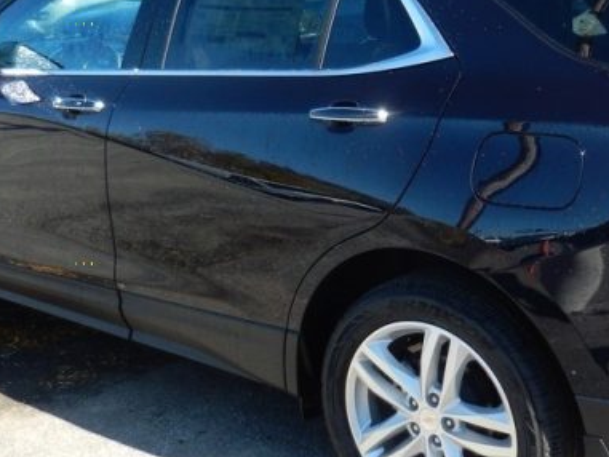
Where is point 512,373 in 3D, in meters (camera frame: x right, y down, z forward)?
(0.55, 0.38, 2.67)

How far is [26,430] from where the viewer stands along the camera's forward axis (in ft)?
12.4

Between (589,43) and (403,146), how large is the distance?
57 centimetres

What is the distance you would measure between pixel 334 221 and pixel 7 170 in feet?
5.36

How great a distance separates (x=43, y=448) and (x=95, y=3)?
164 cm

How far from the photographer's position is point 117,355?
448 cm

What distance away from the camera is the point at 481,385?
9.44ft

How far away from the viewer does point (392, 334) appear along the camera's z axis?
9.64 ft

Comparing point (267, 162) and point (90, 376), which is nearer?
point (267, 162)

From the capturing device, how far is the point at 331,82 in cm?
303

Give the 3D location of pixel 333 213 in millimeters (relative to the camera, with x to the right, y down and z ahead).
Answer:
(84, -44, 2958)

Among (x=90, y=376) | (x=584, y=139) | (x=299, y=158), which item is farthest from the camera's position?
(x=90, y=376)

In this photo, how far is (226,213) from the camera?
3.27 meters

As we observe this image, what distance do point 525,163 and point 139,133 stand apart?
4.74 feet

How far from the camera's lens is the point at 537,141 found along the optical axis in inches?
101

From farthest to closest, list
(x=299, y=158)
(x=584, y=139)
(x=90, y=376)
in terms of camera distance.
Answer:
1. (x=90, y=376)
2. (x=299, y=158)
3. (x=584, y=139)

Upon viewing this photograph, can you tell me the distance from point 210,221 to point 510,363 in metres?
1.13

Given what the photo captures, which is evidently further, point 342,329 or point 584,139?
point 342,329

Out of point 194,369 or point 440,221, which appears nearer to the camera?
point 440,221

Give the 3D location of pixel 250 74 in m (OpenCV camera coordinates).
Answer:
(-0.17, -0.49, 3.27)

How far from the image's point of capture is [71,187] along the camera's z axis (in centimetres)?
377

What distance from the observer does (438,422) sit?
9.55 feet

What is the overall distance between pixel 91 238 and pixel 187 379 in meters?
0.79
